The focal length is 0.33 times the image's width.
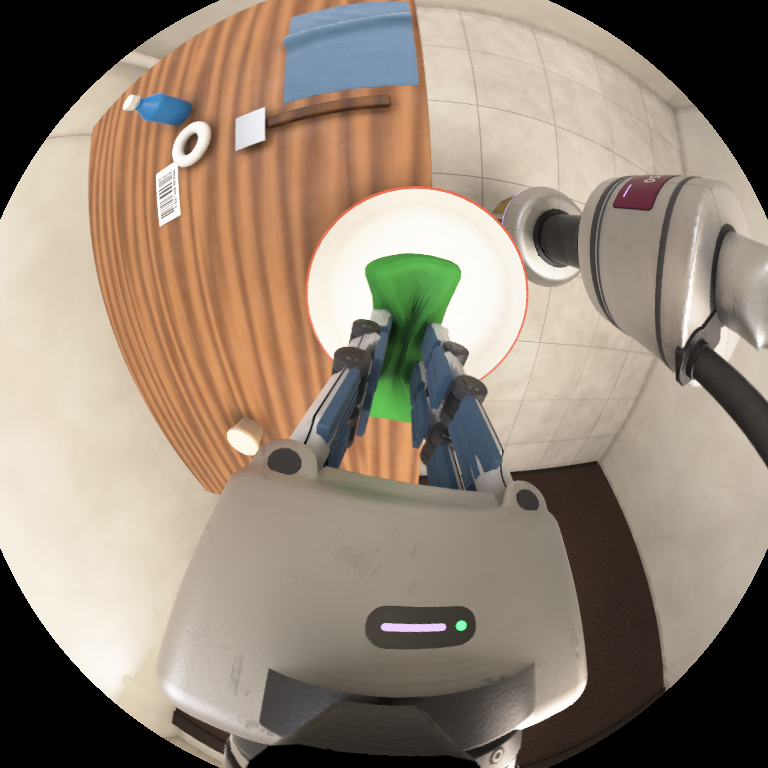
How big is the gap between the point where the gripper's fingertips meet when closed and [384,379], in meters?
0.032

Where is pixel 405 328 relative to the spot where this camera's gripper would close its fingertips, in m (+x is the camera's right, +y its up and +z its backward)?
(0.003, 0.023, -0.003)

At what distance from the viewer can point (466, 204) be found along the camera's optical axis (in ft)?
0.767

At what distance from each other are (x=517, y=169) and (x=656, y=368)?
67.71 inches

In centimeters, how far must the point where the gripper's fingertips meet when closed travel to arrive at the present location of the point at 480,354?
26.2

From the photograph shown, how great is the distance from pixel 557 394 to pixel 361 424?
168.4cm

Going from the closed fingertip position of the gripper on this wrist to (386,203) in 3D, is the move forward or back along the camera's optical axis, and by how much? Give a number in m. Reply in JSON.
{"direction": "forward", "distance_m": 0.104}

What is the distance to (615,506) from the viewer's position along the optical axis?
129.0cm

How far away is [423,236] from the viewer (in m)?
0.297

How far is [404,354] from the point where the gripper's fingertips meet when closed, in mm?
18

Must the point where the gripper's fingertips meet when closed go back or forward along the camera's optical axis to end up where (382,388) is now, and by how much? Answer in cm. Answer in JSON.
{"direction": "forward", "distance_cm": 3.9}

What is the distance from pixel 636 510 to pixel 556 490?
2.679ft

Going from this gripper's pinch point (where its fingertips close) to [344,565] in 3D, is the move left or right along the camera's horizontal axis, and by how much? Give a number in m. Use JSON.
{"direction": "left", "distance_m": 0.017}

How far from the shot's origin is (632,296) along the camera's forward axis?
22.8 cm

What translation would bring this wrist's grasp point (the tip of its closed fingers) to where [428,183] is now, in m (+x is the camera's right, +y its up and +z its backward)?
(0.050, 0.261, -0.114)

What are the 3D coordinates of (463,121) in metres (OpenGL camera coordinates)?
(0.344, 1.136, -0.620)

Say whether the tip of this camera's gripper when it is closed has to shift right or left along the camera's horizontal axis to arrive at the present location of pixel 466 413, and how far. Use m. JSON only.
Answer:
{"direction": "right", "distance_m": 0.020}

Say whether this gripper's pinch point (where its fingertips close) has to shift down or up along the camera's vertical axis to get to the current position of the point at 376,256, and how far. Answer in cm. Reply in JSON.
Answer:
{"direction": "up", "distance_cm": 16.6}

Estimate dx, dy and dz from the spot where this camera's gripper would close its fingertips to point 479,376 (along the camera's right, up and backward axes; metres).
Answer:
(0.134, 0.000, -0.214)

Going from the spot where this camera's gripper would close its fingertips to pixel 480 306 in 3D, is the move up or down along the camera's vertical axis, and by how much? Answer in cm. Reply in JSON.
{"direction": "up", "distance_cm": 10.3}
